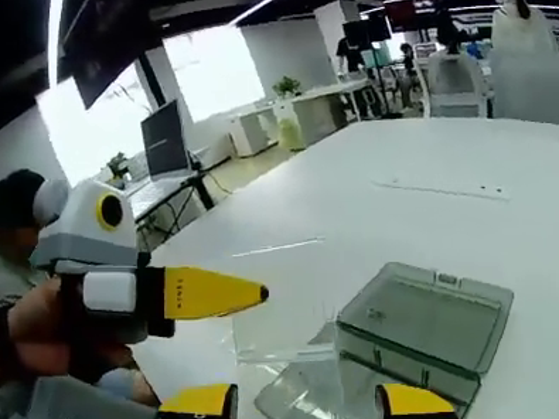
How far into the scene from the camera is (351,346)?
27.8cm

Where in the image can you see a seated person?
(16,242)

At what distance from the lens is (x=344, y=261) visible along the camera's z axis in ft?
1.446

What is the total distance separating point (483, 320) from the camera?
0.237m

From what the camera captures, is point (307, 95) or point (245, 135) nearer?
point (307, 95)

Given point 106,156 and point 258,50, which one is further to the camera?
point 258,50

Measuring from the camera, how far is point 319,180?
2.574 feet

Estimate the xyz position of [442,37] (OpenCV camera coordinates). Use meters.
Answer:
(1.223, -1.413, 1.812)

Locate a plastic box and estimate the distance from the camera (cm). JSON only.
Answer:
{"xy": [421, 324], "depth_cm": 26.7}

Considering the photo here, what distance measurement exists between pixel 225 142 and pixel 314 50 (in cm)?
291.2

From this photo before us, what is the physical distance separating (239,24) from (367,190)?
5.688m

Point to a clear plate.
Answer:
[309, 397]

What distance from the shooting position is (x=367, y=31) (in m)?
3.360

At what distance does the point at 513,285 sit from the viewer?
0.271 metres

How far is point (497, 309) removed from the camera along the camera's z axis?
0.236 m

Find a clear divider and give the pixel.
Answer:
[293,347]

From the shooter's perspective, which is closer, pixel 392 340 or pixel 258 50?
pixel 392 340

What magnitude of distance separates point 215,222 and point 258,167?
3416 millimetres

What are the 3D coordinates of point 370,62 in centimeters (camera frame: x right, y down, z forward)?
(120.6, -208.2, 367.8)

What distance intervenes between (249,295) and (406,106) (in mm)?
5051

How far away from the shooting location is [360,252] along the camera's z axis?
17.59 inches
